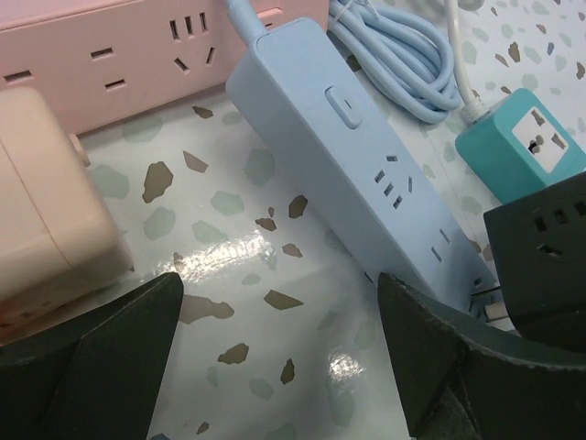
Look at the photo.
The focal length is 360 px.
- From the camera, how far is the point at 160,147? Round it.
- 17 cm
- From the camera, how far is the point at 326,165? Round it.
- 13 cm
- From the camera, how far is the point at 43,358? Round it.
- 7 cm
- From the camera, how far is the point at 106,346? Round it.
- 9 cm
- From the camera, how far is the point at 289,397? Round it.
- 15 cm
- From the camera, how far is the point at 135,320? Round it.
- 11 cm
